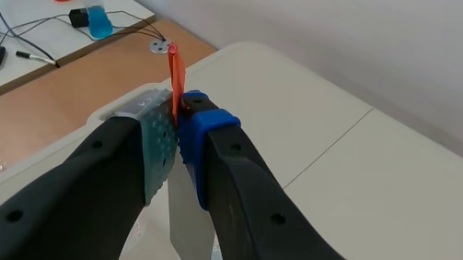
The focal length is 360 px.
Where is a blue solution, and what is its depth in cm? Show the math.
Pixel: (99, 24)
Opposite edges: (91, 8), (105, 36)
Size in pixels = √((105 − 91)² + (36 − 8)²) = 31 px
Real size ≈ 8.9 cm
Depth = focal length × real size ÷ size in pixels = 360 × 8.9 ÷ 31 = 103.4 cm
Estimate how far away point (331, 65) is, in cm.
75.1
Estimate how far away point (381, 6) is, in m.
0.606
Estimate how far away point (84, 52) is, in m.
1.040
